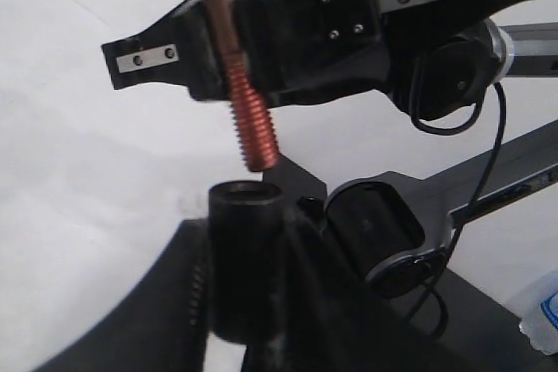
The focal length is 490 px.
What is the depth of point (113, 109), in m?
0.571
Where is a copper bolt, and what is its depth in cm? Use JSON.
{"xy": [220, 18], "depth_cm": 14.9}
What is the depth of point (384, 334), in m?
0.070
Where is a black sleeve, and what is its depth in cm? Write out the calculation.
Pixel: (244, 239)
Opposite edges: (244, 344), (247, 180)
Span in pixels = √((247 − 244)² + (344 − 180)²) = 164 px
True span ≈ 3.5 cm
Depth = focal length × true span / span in pixels = 490 × 3.5 / 164 = 10.5 cm
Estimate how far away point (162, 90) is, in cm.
67.4
